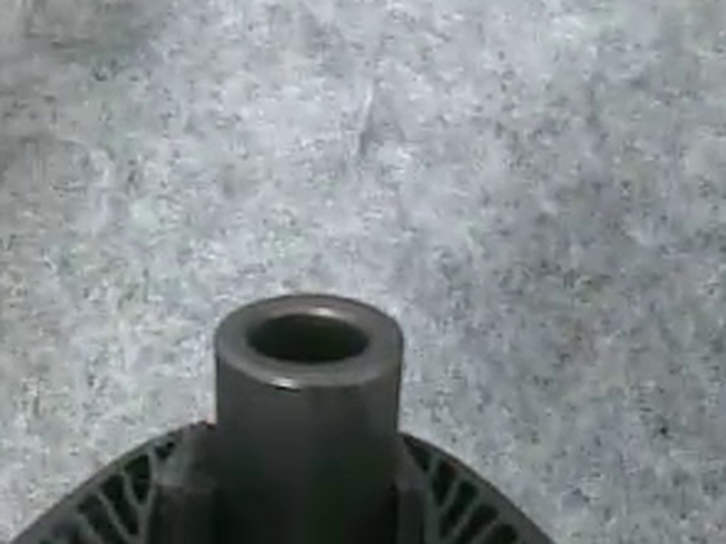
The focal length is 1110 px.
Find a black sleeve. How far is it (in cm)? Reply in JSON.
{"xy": [308, 476], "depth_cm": 11.3}
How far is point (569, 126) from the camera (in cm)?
22.8
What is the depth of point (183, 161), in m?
0.24
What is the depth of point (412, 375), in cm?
21.8
